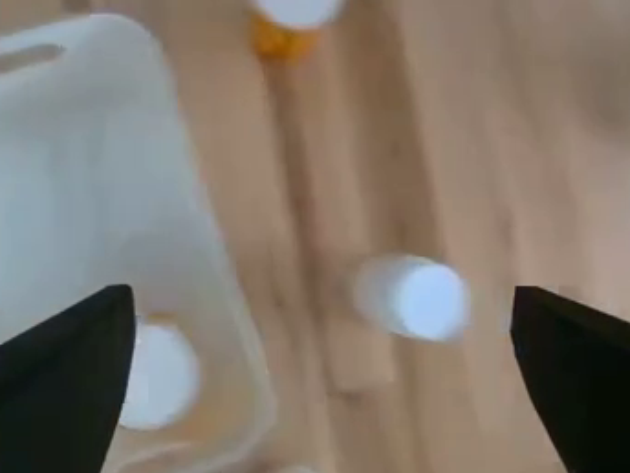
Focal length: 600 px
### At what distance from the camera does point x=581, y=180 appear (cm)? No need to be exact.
about 37 centimeters

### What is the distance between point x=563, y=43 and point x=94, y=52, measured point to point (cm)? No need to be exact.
about 28 centimeters

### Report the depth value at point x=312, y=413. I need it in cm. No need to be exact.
about 34 centimeters

